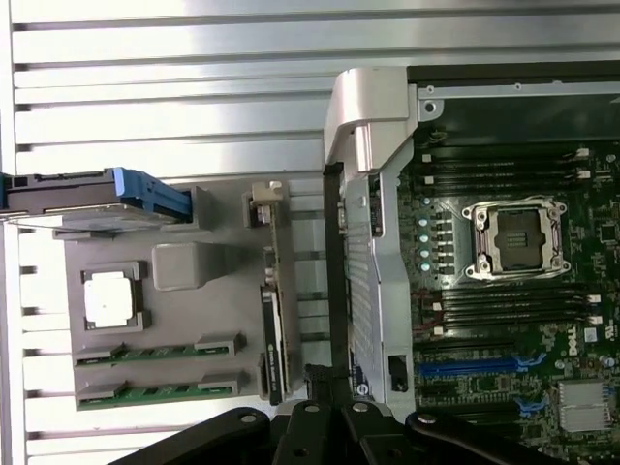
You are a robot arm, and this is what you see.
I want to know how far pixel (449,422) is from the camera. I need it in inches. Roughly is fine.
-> 4 inches.
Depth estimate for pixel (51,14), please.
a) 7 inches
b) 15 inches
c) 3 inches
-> b
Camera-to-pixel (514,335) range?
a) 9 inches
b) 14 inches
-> b
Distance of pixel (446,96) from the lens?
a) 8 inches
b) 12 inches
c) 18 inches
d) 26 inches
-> a
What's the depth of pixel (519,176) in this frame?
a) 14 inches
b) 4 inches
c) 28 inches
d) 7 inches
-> a
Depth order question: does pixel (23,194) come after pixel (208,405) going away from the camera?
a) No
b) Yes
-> a
